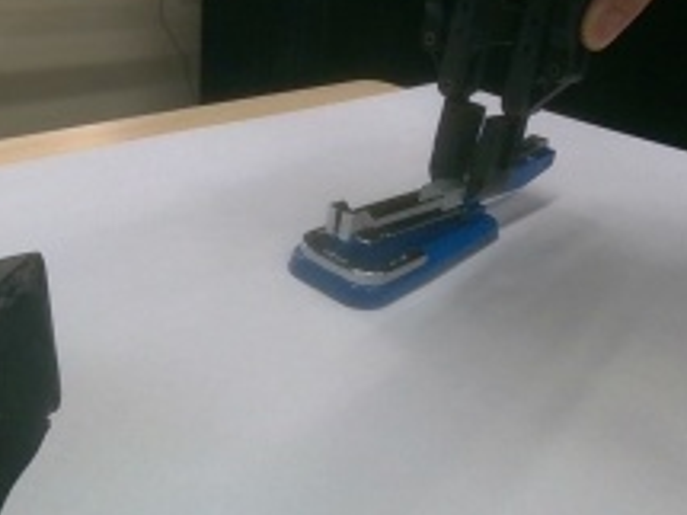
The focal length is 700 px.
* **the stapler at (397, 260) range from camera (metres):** 0.35
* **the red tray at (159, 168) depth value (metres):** no red tray visible
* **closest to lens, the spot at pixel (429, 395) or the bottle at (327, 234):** bottle not found
